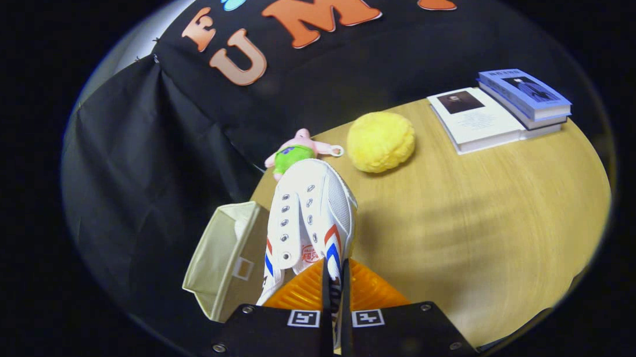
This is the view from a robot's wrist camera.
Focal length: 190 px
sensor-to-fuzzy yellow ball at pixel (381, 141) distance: 14.1 in
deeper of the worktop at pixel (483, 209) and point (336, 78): point (336, 78)
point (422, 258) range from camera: 9.4 in
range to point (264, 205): 24.9 in
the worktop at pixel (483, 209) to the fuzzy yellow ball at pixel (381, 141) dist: 9.7 in
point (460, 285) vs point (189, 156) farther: point (189, 156)
